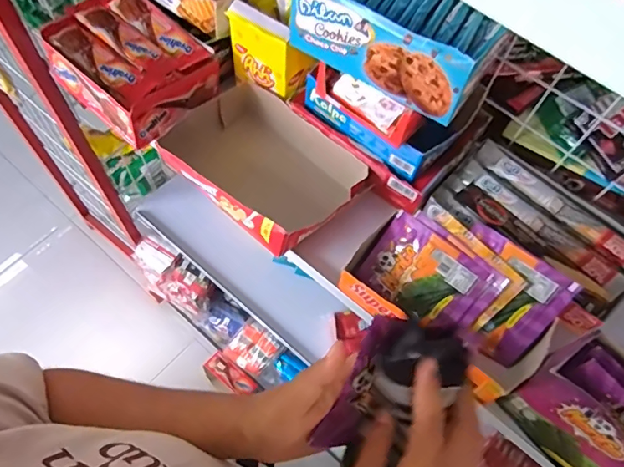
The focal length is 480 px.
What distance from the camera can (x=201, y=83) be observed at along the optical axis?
2.112ft

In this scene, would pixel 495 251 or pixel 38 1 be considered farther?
pixel 38 1

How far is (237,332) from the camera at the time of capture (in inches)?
46.00

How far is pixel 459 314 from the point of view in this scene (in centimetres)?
53.4

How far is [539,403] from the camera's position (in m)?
0.460

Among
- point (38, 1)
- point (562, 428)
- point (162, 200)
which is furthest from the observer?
point (162, 200)

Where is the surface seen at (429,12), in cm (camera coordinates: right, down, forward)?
(11.4, -21.3, 51.6)

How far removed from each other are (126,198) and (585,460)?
102.2cm

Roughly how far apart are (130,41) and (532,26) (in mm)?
526

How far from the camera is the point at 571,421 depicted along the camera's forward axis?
0.442 metres

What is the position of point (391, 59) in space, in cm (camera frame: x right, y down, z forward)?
(7.3, -15.8, 48.2)

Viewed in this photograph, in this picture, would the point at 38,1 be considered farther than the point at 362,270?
Yes

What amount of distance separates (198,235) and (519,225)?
31.24 inches

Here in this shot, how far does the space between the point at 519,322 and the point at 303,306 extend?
73.1 centimetres

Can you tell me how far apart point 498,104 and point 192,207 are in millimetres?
734

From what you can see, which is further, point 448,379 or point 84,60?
point 84,60

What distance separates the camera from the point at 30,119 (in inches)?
45.60

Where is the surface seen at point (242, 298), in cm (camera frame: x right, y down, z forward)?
(-18.2, 17.3, 121.9)

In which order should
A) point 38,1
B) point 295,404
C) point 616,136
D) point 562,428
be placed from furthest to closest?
point 38,1 → point 616,136 → point 562,428 → point 295,404

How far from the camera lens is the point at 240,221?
56.5 cm

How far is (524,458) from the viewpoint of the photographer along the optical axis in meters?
0.750

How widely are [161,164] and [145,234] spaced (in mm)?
179

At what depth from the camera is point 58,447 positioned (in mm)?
254
